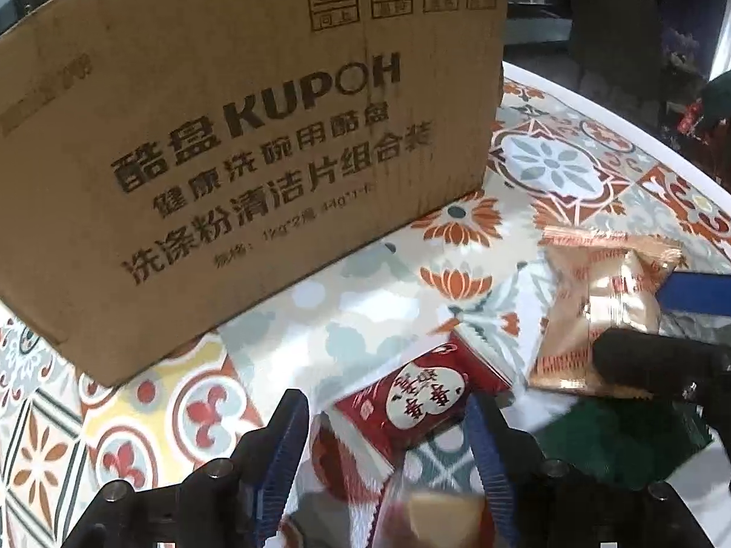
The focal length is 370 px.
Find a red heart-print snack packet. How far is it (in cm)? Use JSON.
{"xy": [420, 395], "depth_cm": 12.9}
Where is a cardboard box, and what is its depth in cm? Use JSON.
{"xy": [228, 111], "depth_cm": 9.5}
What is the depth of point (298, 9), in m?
0.082
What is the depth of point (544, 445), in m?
0.124
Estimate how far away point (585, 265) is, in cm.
14.1
